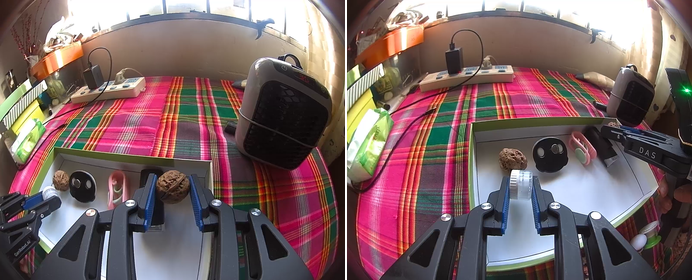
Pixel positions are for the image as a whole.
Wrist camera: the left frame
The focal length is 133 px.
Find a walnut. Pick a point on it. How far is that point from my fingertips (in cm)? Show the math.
Where the fingertips would meet: at (172, 181), depth ≈ 12.9 cm
Walnut: at (173, 186), depth ≈ 10.4 cm
Forward = object depth − fingertip depth = 10.4 − 12.9 = -2.5 cm
Right of the fingertips ≈ 0.0 cm
Down from the fingertips ≈ -0.2 cm
Distance = √(forward² + right² + down²) = √((-2.5)² + 0.0² + (-0.2)²) = 2.5 cm
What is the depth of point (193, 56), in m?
0.368
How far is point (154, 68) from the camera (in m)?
0.423
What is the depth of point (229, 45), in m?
0.308
